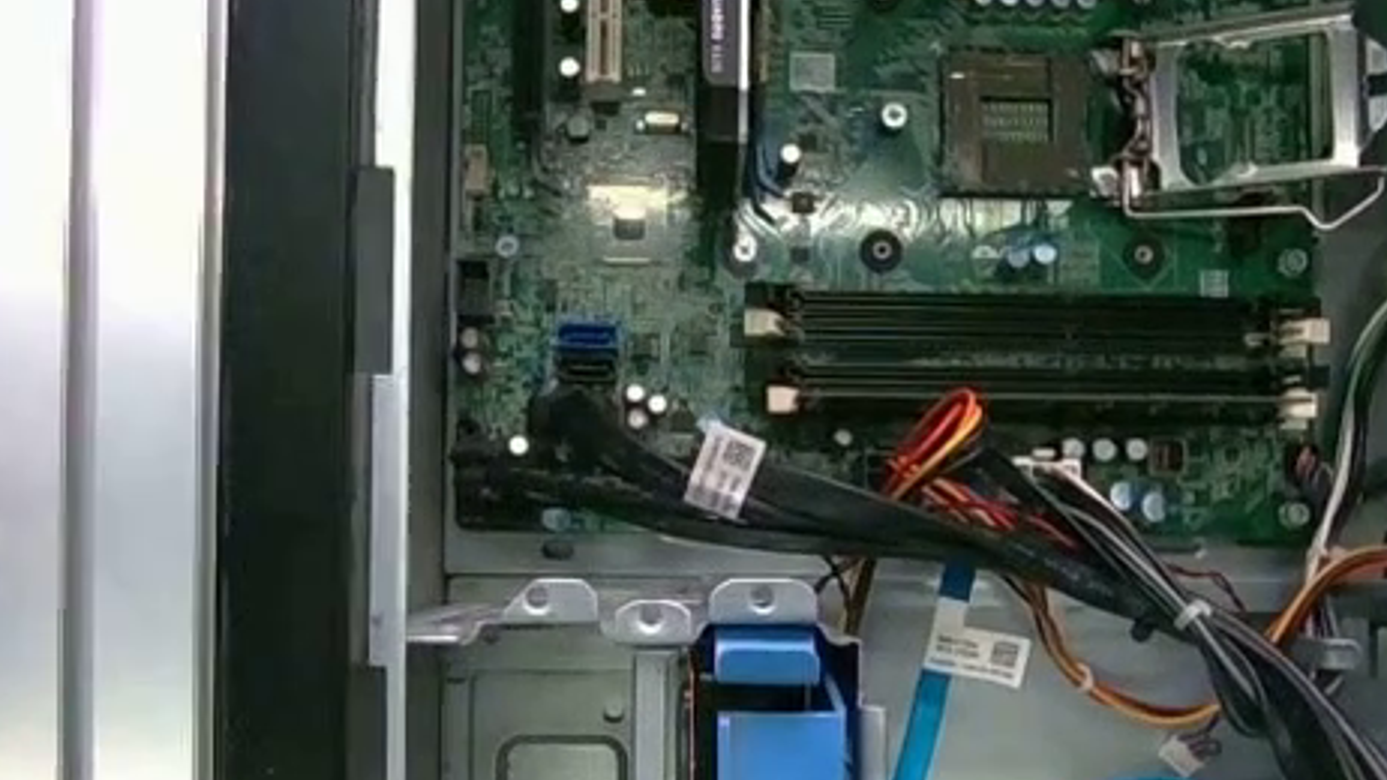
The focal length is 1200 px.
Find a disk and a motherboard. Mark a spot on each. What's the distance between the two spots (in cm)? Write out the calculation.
Disk: at (779, 769), depth ≈ 19.3 cm
Motherboard: at (950, 181), depth ≈ 33.6 cm
Difference in the image plane ≈ 14.9 cm
Depth difference = 33.6 - 19.3 = 14.3 cm
Distance = sqrt(difference in the image plane^2 + depth difference^2) = sqrt(14.9^2 + 14.3^2) = 20.7 cm
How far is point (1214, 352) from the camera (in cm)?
32.9
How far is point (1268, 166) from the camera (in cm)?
32.1
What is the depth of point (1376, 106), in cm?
31.3
